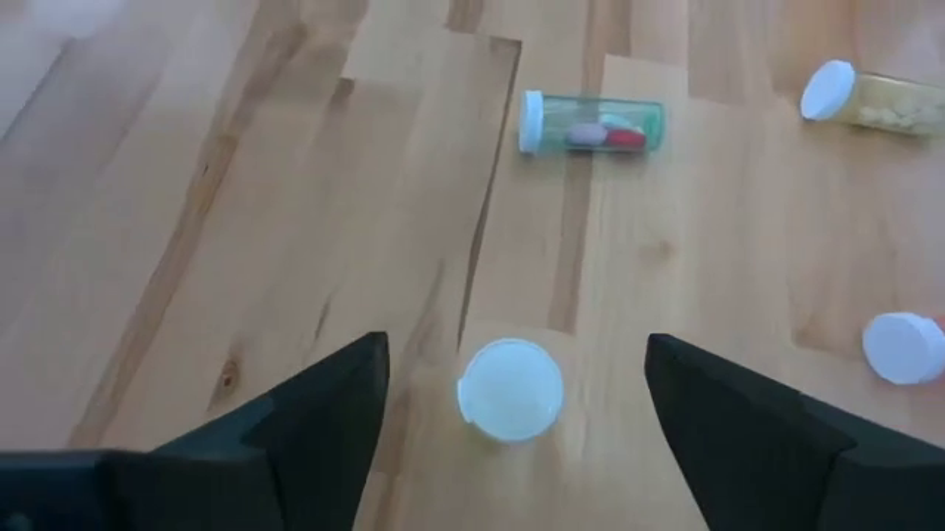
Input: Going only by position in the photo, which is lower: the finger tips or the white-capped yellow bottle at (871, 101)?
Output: the finger tips
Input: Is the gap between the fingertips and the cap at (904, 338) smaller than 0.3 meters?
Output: yes
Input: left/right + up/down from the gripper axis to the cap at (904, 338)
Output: 0.148 meters right / 0.028 meters down
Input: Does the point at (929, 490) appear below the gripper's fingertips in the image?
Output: yes
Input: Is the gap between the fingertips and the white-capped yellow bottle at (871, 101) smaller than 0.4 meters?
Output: yes
